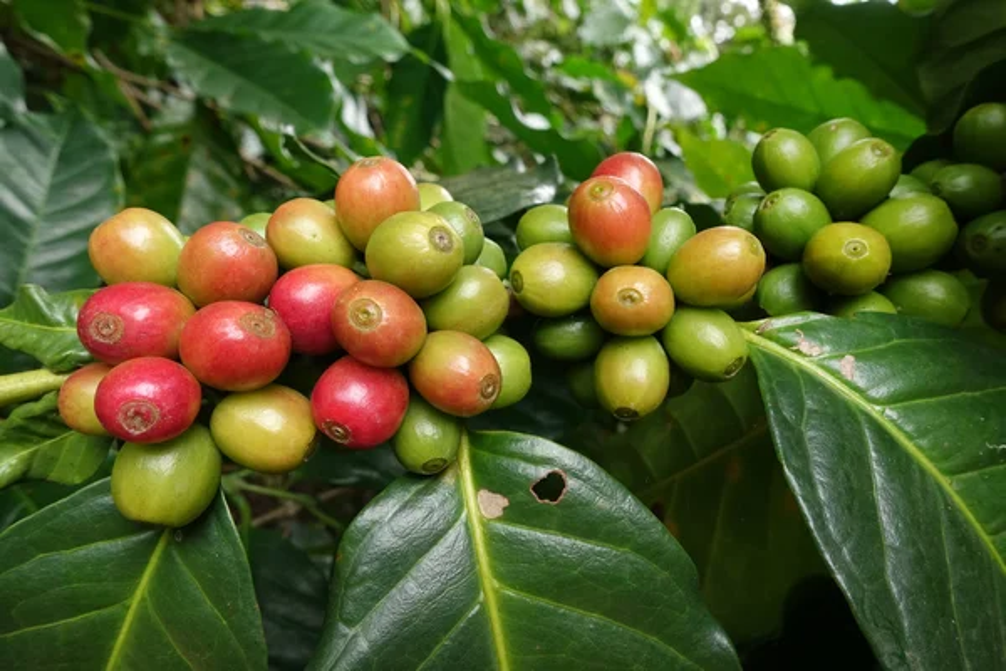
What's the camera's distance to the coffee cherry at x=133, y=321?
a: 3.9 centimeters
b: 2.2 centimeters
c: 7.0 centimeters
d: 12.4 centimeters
d
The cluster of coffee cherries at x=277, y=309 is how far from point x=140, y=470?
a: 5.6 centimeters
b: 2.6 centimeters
b
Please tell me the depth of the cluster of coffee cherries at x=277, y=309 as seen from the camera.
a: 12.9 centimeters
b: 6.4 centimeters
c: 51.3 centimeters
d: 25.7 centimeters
a
